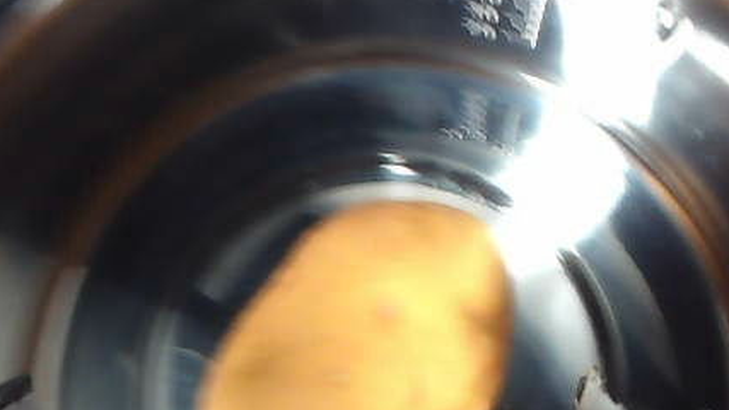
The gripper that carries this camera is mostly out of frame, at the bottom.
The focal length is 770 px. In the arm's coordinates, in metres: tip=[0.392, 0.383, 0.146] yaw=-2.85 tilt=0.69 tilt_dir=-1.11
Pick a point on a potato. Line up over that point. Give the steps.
Potato: pixel (355, 388)
Spot straight below the gripper: (320, 409)
Error right in the image ≈ 0.007 m
Error up in the image ≈ 0.004 m
Image right, in the arm's axes = (cos(yaw), sin(yaw)) = (cos(-2.85), sin(-2.85)) = (-0.958, -0.287)
Image up, in the arm's axes = (-sin(yaw), cos(yaw)) = (0.287, -0.958)
Move = error right × image right + error up × image up = 0.007 × (-0.958, -0.287) + 0.004 × (0.287, -0.958) = (-0.006, -0.006) m
Goal = tip + move = (0.392, 0.383) + (-0.006, -0.006) = (0.386, 0.377) m
Length of the move = √((-0.006)² + (-0.006)²) = 0.008 m
Lined up already (within 0.02 m)? 0.008 < 0.02, so yes
